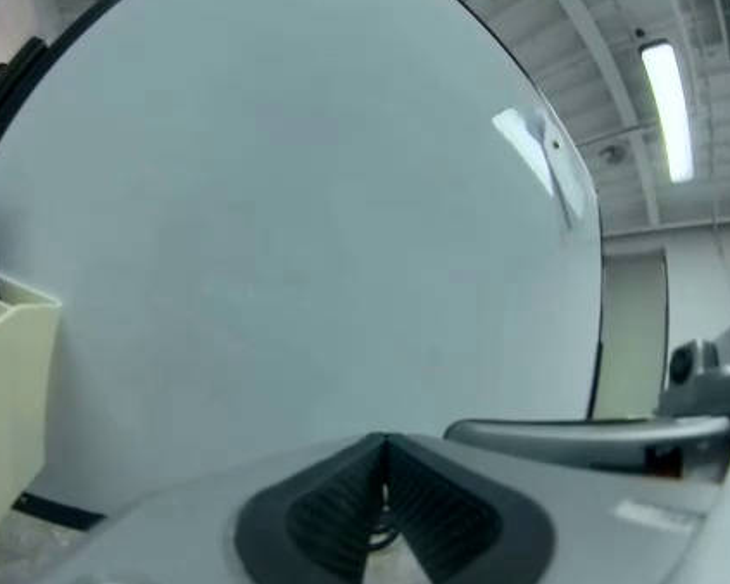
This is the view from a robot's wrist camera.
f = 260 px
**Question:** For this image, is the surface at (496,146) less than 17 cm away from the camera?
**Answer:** no

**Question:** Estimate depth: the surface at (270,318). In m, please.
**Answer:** Maybe 0.162 m.

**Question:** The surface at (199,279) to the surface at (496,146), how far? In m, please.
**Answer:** They're about 0.395 m apart.

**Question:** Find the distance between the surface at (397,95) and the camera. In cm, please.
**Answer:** The depth is 23.0 cm.

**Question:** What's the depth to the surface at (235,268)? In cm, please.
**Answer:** 15.2 cm, roughly.

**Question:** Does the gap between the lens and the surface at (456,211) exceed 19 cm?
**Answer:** yes

